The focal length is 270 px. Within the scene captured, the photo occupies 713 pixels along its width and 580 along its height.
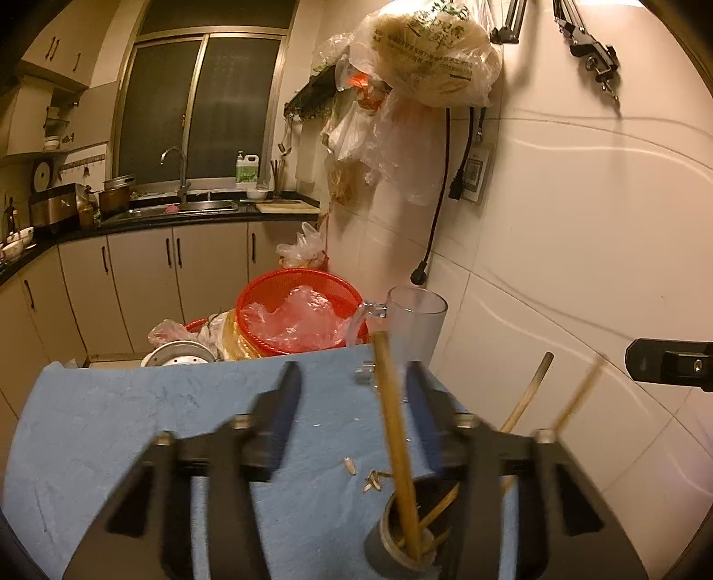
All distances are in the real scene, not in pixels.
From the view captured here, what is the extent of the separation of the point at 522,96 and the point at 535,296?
1.109 feet

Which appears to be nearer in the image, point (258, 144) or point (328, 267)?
point (328, 267)

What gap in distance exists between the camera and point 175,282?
111.7cm

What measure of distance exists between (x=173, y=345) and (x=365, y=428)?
60.7 cm

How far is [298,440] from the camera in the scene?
288 mm

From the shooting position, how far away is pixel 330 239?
115.3cm

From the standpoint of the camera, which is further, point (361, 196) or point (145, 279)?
point (145, 279)

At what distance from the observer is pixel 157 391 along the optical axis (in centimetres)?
29.4

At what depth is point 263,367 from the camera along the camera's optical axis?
0.393m

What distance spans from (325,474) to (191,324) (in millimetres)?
656

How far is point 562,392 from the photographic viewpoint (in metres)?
0.307

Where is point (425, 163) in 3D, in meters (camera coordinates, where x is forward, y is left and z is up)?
(0.489, -0.142, 0.266)

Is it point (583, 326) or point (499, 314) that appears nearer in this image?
point (583, 326)

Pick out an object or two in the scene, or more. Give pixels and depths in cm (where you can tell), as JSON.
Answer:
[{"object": "metal pot lid", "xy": [182, 354], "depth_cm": 65.3}, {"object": "blue cloth", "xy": [133, 423]}, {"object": "grey holder cup", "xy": [391, 543]}, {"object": "red basket", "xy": [298, 316], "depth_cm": 60.9}]

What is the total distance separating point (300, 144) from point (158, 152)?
0.964 m

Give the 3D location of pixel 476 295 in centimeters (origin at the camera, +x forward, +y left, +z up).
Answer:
(47.5, -22.6, 0.3)

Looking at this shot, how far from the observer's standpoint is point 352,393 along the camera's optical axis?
14.82 inches

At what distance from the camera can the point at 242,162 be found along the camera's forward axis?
4.829ft
